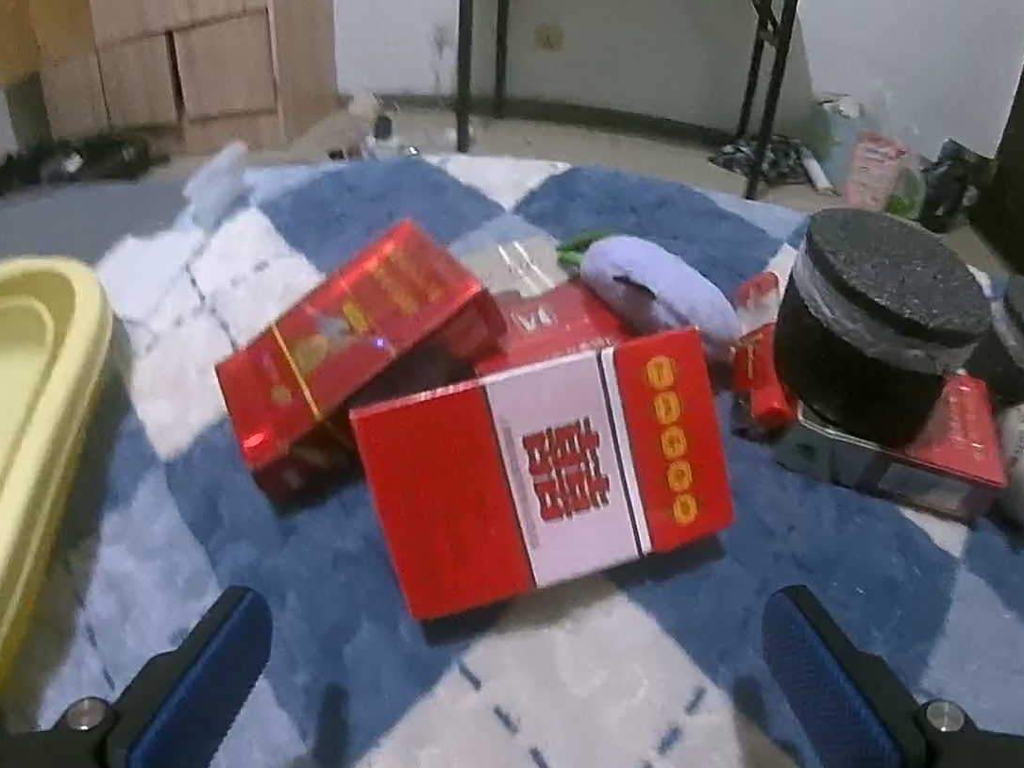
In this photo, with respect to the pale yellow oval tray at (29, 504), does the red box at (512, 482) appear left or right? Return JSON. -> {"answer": "right"}
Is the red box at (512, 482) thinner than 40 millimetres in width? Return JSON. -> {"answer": false}
